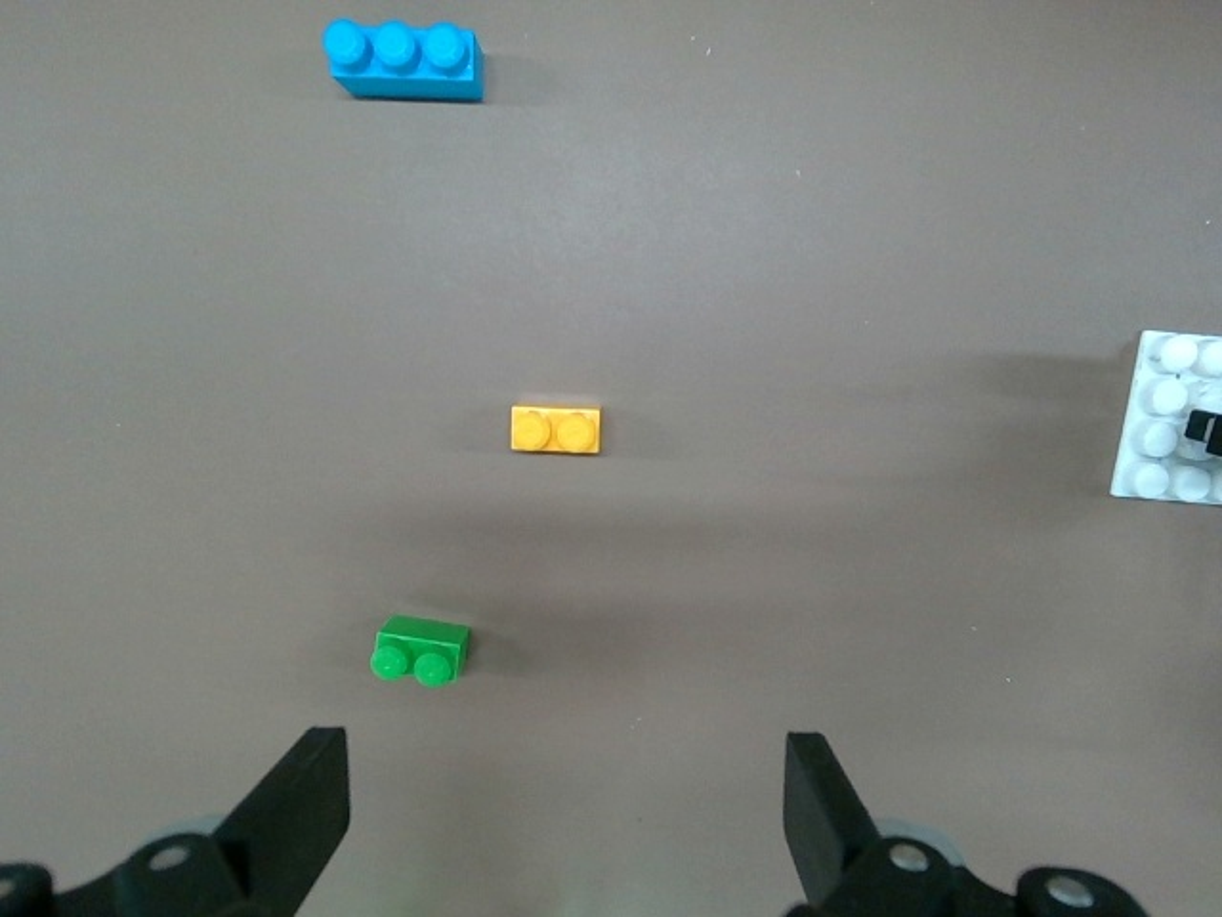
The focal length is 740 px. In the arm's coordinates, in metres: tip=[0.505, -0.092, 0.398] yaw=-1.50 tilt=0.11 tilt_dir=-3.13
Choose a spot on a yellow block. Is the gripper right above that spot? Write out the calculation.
Yellow block: at (569, 430)
Spot straight below the gripper: (606, 445)
Error right in the image ≈ -0.025 m
Error up in the image ≈ 0.016 m
Image right, in the arm's axes = (cos(yaw), sin(yaw)) = (cos(-1.50), sin(-1.50)) = (0.071, -0.997)
Image up, in the arm's axes = (-sin(yaw), cos(yaw)) = (0.997, 0.071)
Move = error right * image right + error up * image up = -0.025 * (0.071, -0.997) + 0.016 * (0.997, 0.071) = (0.014, 0.026) m
Goal = tip + move = (0.505, -0.092) + (0.014, 0.026) = (0.519, -0.066) m
Distance to move = sqrt(0.014^2 + 0.026^2) = 0.030 m
Lined up (within 0.02 m)? 0.030 >= 0.02, so no
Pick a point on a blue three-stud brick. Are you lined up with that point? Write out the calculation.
Blue three-stud brick: at (392, 58)
Spot straight below the gripper: (606, 445)
Error right in the image ≈ -0.125 m
Error up in the image ≈ 0.253 m
Image right, in the arm's axes = (cos(yaw), sin(yaw)) = (cos(-1.50), sin(-1.50)) = (0.071, -0.997)
Image up, in the arm's axes = (-sin(yaw), cos(yaw)) = (0.997, 0.071)
Move = error right * image right + error up * image up = -0.125 * (0.071, -0.997) + 0.253 * (0.997, 0.071) = (0.243, 0.143) m
Goal = tip + move = (0.505, -0.092) + (0.243, 0.143) = (0.748, 0.051) m
Distance to move = sqrt(0.243^2 + 0.143^2) = 0.282 m
Lined up (within 0.02 m)? 0.282 >= 0.02, so no
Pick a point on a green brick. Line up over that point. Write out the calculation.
Green brick: at (417, 648)
Spot straight below the gripper: (606, 445)
Error right in the image ≈ -0.140 m
Error up in the image ≈ -0.140 m
Image right, in the arm's axes = (cos(yaw), sin(yaw)) = (cos(-1.50), sin(-1.50)) = (0.071, -0.997)
Image up, in the arm's axes = (-sin(yaw), cos(yaw)) = (0.997, 0.071)
Move = error right * image right + error up * image up = -0.140 * (0.071, -0.997) + (-0.140) * (0.997, 0.071) = (-0.150, 0.130) m
Goal = tip + move = (0.505, -0.092) + (-0.150, 0.130) = (0.355, 0.038) m
Distance to move = sqrt((-0.150)^2 + 0.130^2) = 0.198 m
Lined up before the move (within 0.02 m)? 0.198 >= 0.02, so no
